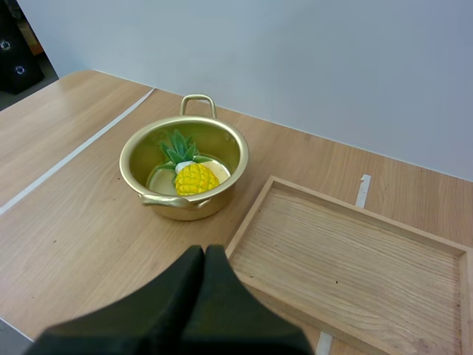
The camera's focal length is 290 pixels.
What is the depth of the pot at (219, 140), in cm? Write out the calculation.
Real span ≈ 15.9 cm
Opposite edges: (155, 122), (222, 208)
Span in the image = sqrt((222 - 155)^2 + (208 - 122)^2) = 109 px
Depth = focal length * real span / span in the image = 290 * 15.9 / 109 = 42.3 cm
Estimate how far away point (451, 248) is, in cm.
34.3
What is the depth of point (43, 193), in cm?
41.8
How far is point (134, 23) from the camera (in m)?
0.525
